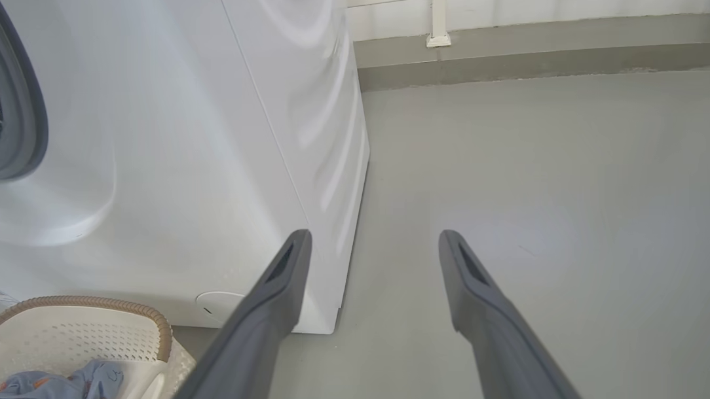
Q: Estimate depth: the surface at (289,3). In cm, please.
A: 27.2 centimeters
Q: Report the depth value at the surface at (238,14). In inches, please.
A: 7.8 inches
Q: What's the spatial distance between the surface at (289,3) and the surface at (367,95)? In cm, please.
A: 60.6 centimeters
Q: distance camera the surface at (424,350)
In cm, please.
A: 39.1 centimeters
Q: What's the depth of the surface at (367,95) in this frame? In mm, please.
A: 860 millimeters
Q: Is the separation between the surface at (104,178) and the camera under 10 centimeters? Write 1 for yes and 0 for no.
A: 0
